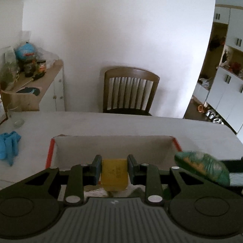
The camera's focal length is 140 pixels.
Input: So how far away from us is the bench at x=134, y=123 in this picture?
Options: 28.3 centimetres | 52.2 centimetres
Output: 52.2 centimetres
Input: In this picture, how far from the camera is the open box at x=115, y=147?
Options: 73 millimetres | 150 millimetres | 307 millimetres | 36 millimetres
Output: 307 millimetres
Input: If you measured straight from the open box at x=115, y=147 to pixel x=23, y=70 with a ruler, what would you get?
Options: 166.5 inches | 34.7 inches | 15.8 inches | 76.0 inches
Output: 34.7 inches
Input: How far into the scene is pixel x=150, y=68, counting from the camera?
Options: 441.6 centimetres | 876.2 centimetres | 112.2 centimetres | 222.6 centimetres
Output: 112.2 centimetres
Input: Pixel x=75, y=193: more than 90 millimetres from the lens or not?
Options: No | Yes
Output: No
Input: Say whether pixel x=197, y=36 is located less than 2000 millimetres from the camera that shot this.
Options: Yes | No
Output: Yes
